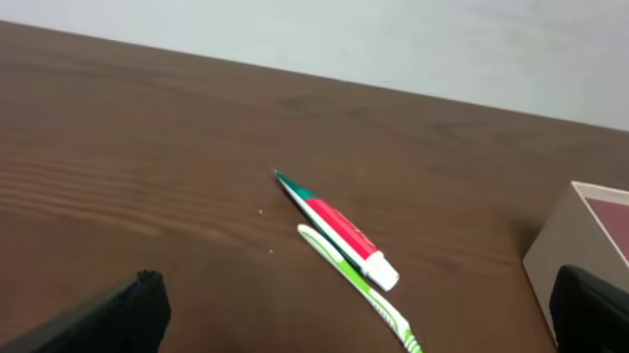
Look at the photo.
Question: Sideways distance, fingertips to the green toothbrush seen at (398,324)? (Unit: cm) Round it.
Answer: 3 cm right

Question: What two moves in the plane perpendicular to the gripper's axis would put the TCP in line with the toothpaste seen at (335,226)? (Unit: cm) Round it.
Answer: 1 cm left, 13 cm down

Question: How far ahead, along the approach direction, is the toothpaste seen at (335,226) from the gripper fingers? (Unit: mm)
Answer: 193 mm

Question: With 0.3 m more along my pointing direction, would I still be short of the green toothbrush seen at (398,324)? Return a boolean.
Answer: false

